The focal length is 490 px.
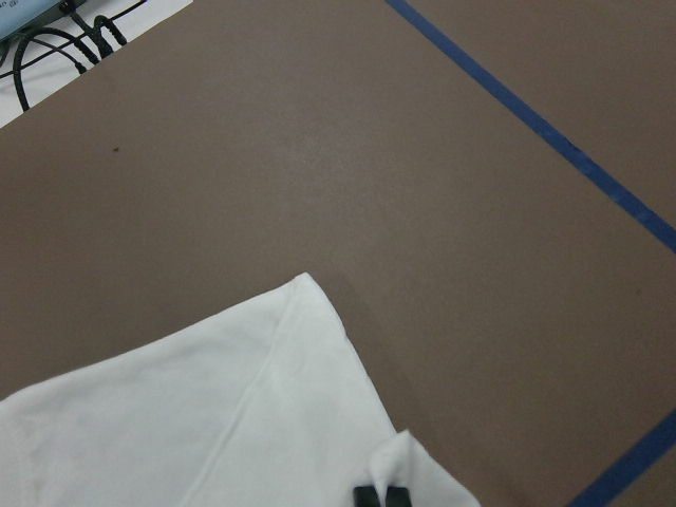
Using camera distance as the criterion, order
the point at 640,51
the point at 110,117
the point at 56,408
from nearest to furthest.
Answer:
the point at 56,408 < the point at 640,51 < the point at 110,117

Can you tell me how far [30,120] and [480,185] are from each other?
0.318 meters

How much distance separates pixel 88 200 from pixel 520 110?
0.279 metres

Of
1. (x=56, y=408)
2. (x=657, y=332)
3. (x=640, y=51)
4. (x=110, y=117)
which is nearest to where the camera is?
(x=657, y=332)

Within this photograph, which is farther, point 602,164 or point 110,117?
point 110,117

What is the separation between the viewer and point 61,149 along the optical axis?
0.337 metres

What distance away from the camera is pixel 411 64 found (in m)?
0.321

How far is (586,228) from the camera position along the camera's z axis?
26.2cm

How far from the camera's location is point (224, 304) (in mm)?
277

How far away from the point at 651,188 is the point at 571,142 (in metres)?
0.049

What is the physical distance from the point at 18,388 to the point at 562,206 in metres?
0.321

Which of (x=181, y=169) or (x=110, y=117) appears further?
(x=110, y=117)

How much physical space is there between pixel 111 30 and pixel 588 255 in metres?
0.439

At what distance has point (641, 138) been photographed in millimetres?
276

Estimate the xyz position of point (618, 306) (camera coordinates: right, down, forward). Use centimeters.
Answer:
(14.0, 2.8, 24.4)

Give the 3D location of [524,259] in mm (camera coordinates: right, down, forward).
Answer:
(99, 4, 261)

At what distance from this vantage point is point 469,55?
1.038 feet

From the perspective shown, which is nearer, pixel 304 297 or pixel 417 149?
pixel 304 297

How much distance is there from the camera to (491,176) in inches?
11.09

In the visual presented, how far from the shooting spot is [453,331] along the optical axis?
252 millimetres

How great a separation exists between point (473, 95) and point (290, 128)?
11.7 centimetres

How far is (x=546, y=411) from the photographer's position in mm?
232

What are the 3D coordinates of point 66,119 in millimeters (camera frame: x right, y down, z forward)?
(-195, -94, 347)
